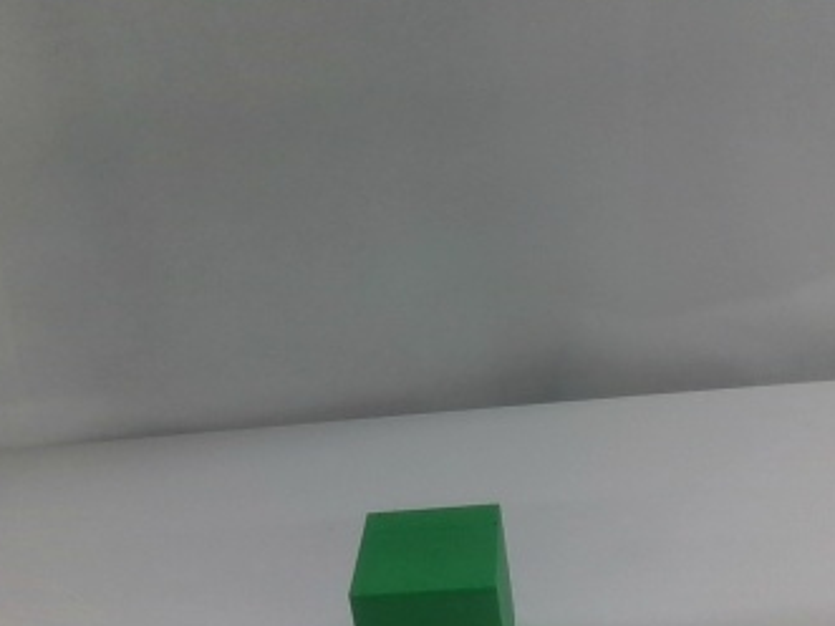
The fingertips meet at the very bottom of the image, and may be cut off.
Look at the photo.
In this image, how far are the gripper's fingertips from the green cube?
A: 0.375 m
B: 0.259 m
B
